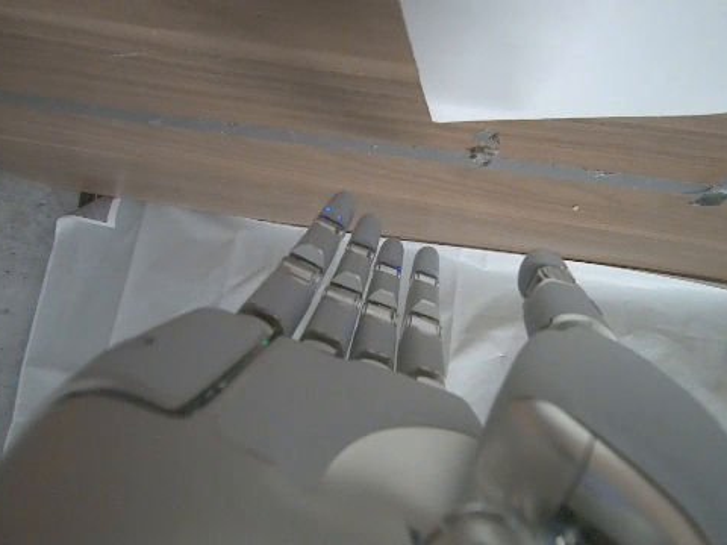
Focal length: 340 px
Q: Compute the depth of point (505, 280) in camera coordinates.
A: That's 483 mm.
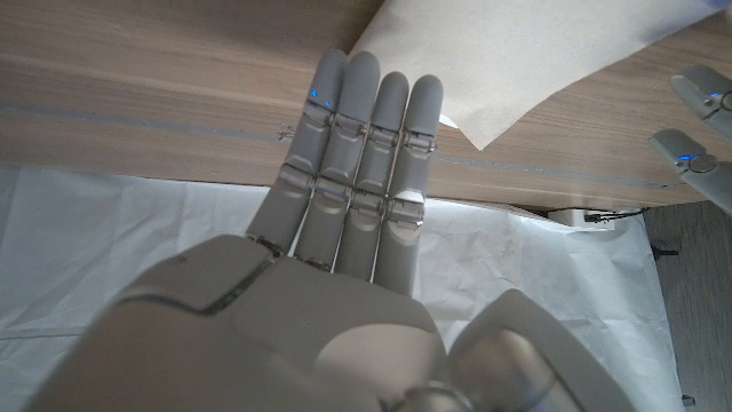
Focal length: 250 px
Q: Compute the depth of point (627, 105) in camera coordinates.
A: That's 212 mm.
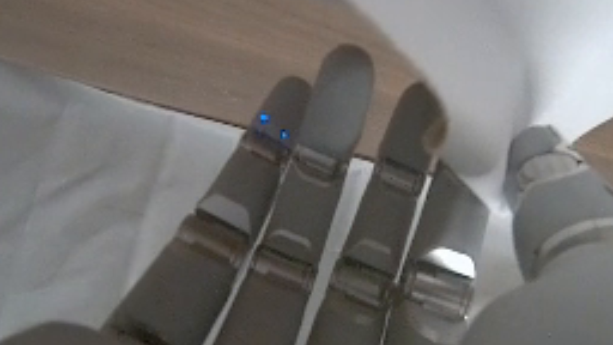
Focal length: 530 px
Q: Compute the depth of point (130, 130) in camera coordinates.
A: That's 575 mm.
